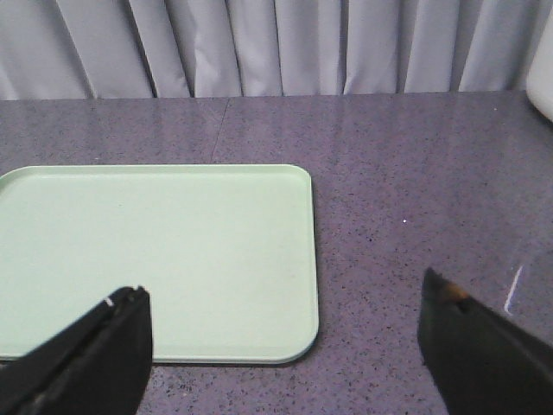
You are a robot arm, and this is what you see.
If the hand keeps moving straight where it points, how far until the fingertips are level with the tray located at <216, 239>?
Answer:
Something like 289mm.
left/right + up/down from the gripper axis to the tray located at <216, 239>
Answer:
You'd move 63mm left and 120mm down.
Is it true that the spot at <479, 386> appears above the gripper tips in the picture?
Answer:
No.
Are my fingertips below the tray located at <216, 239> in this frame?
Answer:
Yes.
